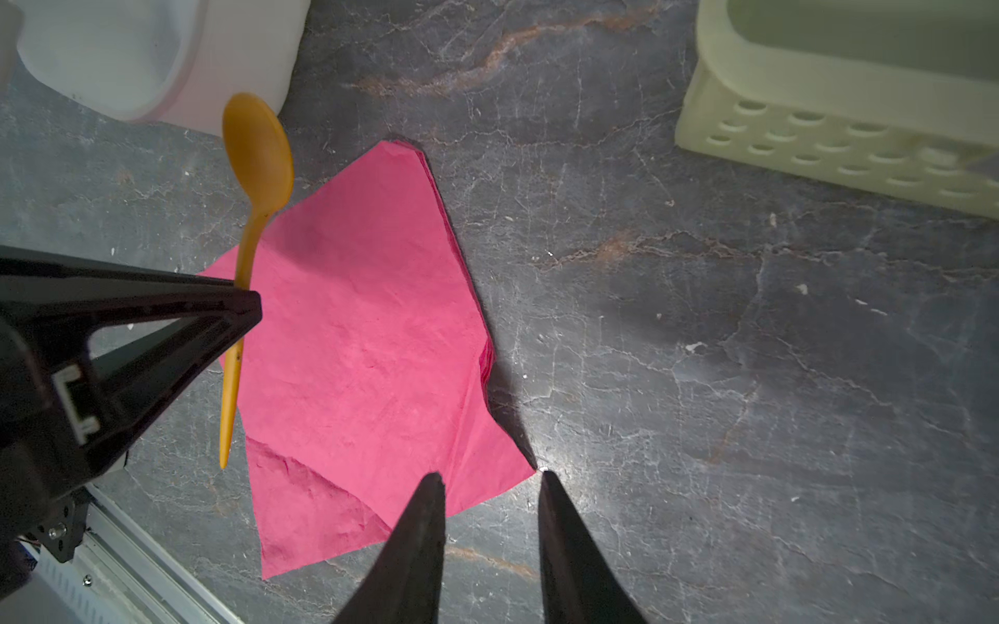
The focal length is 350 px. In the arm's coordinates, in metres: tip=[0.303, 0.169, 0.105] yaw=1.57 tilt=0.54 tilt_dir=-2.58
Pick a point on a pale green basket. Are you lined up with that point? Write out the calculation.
Pale green basket: at (848, 115)
Where the gripper would land: (541, 398)
Gap right in the image ≈ 0.080 m
Gap up in the image ≈ 0.088 m
Image right, in the arm's axes = (cos(yaw), sin(yaw)) = (cos(1.57), sin(1.57)) = (0.001, 1.000)
Image up, in the arm's axes = (-sin(yaw), cos(yaw)) = (-1.000, 0.001)
Move = gap right * image right + gap up * image up = 0.080 * (0.001, 1.000) + 0.088 * (-1.000, 0.001) = (-0.088, 0.080) m
Goal = tip + move = (0.303, 0.169) + (-0.088, 0.080) = (0.215, 0.249) m
Length of the move = sqrt((-0.088)^2 + 0.080^2) = 0.119 m
Lined up (within 0.02 m)? 0.119 >= 0.02, so no
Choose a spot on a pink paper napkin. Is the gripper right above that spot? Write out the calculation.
Pink paper napkin: at (369, 352)
Where the gripper would land: (541, 398)
Gap right in the image ≈ -0.104 m
Gap up in the image ≈ 0.019 m
Image right, in the arm's axes = (cos(yaw), sin(yaw)) = (cos(1.57), sin(1.57)) = (0.001, 1.000)
Image up, in the arm's axes = (-sin(yaw), cos(yaw)) = (-1.000, 0.001)
Move = gap right * image right + gap up * image up = -0.104 * (0.001, 1.000) + 0.019 * (-1.000, 0.001) = (-0.019, -0.104) m
Goal = tip + move = (0.303, 0.169) + (-0.019, -0.104) = (0.284, 0.065) m
Length of the move = sqrt((-0.019)^2 + (-0.104)^2) = 0.106 m
Lined up (within 0.02 m)? 0.106 >= 0.02, so no
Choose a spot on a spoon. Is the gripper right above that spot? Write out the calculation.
Spoon: at (254, 137)
Where the gripper would land: (541, 398)
Gap right in the image ≈ -0.113 m
Gap up in the image ≈ 0.116 m
Image right, in the arm's axes = (cos(yaw), sin(yaw)) = (cos(1.57), sin(1.57)) = (0.001, 1.000)
Image up, in the arm's axes = (-sin(yaw), cos(yaw)) = (-1.000, 0.001)
Move = gap right * image right + gap up * image up = -0.113 * (0.001, 1.000) + 0.116 * (-1.000, 0.001) = (-0.116, -0.113) m
Goal = tip + move = (0.303, 0.169) + (-0.116, -0.113) = (0.187, 0.056) m
Length of the move = sqrt((-0.116)^2 + (-0.113)^2) = 0.162 m
Lined up (within 0.02 m)? 0.162 >= 0.02, so no
